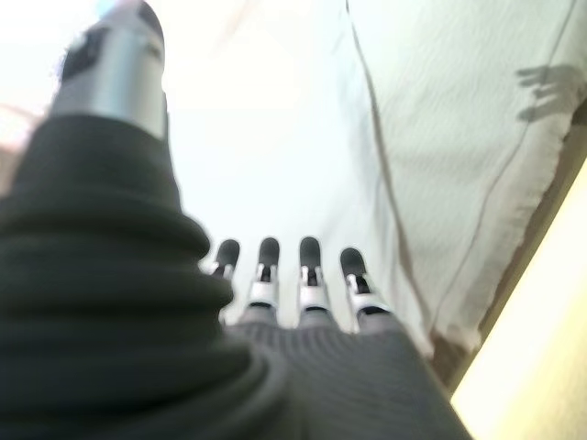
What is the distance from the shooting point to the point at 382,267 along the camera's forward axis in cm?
38.9

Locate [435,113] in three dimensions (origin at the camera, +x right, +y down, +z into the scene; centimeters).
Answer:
(24.7, -16.5, 40.2)

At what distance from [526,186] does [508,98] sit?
0.411ft

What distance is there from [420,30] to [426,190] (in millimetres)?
239

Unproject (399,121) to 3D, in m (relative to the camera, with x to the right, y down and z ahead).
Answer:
(0.201, -0.158, 0.417)

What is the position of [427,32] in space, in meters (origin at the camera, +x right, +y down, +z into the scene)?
(0.237, -0.285, 0.401)

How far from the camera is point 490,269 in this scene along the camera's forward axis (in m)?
0.407

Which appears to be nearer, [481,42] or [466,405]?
[481,42]

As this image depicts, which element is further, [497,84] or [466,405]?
[466,405]

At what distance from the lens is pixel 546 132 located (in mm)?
365

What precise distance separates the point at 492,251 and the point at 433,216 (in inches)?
3.92

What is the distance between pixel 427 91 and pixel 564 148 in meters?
0.202

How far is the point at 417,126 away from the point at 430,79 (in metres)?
0.069

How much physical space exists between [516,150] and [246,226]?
428 millimetres

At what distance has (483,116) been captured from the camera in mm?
383

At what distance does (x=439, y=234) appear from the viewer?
0.407 meters

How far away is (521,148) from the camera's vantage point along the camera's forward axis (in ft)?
1.223

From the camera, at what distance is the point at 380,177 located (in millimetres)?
395

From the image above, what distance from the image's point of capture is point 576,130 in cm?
36.7

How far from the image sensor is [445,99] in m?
0.397
